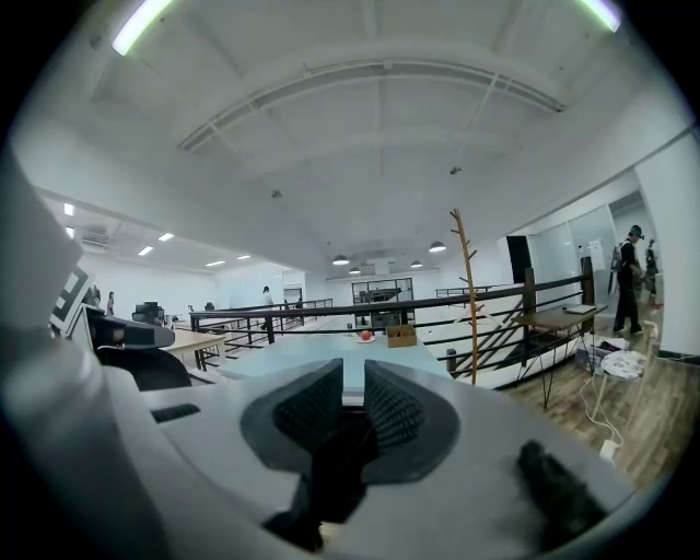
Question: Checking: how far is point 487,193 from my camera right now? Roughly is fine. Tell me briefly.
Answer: The distance between the lens and point 487,193 is 11 feet.

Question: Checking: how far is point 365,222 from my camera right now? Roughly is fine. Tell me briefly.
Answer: The distance between the lens and point 365,222 is 18 feet.

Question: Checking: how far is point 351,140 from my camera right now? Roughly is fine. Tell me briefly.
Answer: The distance between the lens and point 351,140 is 8 feet.

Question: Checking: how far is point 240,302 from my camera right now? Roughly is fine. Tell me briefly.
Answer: The distance between the lens and point 240,302 is 21 feet.

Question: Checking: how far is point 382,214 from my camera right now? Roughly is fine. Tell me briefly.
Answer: The distance between the lens and point 382,214 is 16 feet.

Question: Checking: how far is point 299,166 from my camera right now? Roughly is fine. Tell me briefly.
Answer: The distance between the lens and point 299,166 is 9 feet.

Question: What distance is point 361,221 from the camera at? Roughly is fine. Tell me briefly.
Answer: From the lens, point 361,221 is about 18 feet away.

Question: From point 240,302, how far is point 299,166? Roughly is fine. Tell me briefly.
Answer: A straight line from point 240,302 to point 299,166 would be 20 feet long.

